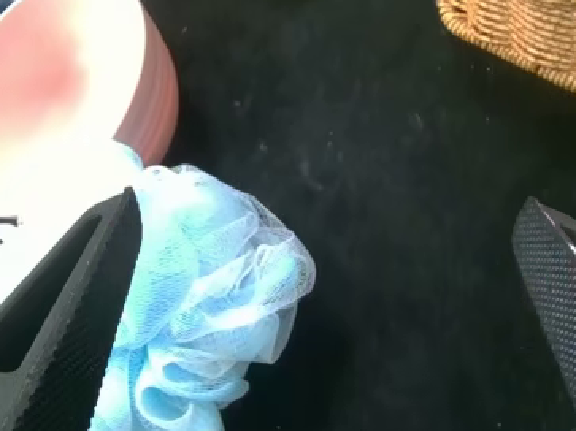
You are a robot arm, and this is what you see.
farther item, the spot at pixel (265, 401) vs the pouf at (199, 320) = the spot at pixel (265, 401)
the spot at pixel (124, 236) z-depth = 11.6 cm
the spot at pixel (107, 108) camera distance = 34.6 cm
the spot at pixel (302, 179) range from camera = 28.1 cm
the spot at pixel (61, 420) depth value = 8.4 cm
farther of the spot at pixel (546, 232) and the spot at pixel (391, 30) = the spot at pixel (391, 30)
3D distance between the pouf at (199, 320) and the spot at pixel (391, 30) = 19.0 cm
